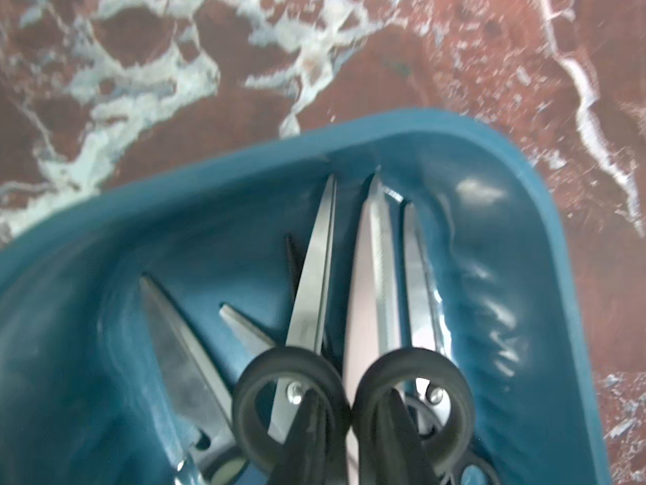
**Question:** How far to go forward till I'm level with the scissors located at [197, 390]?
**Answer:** About 27 mm

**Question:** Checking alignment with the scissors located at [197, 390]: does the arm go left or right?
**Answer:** Left

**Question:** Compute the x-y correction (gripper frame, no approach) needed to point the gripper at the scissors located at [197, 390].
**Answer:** Left: 59 mm, down: 33 mm

